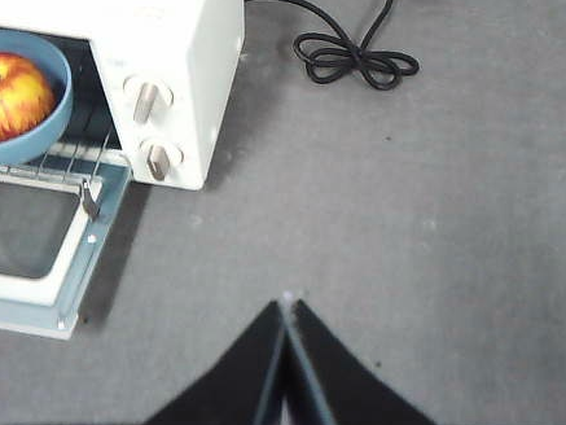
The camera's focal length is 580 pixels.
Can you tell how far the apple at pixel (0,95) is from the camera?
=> Approximately 43.1 cm
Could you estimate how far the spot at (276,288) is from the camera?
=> Approximately 52.3 cm
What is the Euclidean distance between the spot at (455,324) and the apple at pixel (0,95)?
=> Approximately 41.3 cm
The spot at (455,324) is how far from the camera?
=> Approximately 51.6 cm
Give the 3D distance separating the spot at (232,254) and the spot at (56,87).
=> Approximately 20.6 cm
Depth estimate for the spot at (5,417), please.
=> Approximately 45.3 cm
